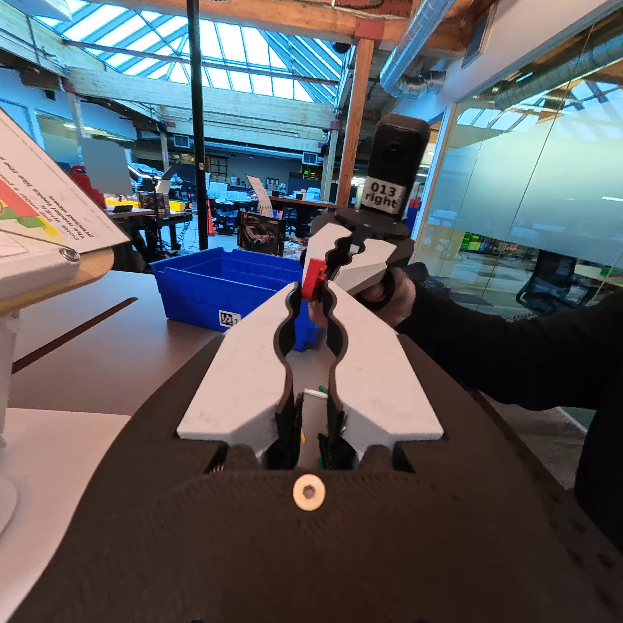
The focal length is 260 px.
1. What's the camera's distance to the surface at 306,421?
Roughly 30.0 centimeters.
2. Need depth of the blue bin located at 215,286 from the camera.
It's 41.2 centimeters away.
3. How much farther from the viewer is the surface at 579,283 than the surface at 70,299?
Approximately 161.9 centimeters.
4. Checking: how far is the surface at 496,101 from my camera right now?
Close to 290.4 centimeters.
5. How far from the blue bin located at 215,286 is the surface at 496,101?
Straight line: 404.8 centimeters.
